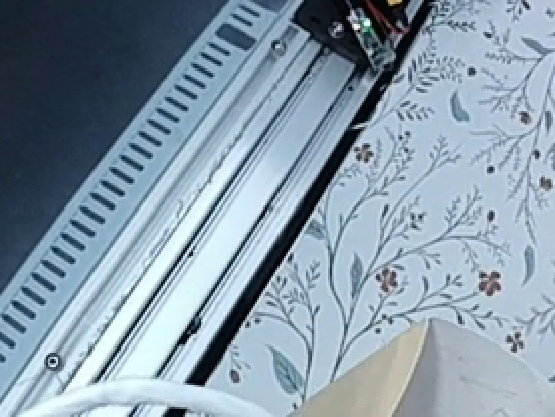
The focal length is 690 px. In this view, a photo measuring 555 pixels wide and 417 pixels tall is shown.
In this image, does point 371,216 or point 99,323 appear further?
point 371,216

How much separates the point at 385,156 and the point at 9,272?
0.27 m

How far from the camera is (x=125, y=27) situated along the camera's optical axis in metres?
0.49

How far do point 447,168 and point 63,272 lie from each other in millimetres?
281

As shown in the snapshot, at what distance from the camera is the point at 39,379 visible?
1.296 ft

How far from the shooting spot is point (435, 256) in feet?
1.54

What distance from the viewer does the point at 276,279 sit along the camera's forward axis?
44.4 centimetres

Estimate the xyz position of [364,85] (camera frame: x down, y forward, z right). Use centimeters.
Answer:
(-9.2, 50.7, 6.6)

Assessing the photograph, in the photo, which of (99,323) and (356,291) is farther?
(356,291)

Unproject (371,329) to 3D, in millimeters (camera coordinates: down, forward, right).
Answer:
(79, 444, 62)

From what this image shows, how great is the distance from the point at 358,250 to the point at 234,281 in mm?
87

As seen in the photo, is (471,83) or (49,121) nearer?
(49,121)

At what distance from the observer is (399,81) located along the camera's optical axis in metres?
0.51

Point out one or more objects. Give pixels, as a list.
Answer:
- white cord handle (196,399)

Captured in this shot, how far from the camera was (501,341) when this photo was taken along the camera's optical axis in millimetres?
456

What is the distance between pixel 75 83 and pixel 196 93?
87 mm

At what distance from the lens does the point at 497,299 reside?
46.6 cm

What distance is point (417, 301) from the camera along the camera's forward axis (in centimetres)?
45.6
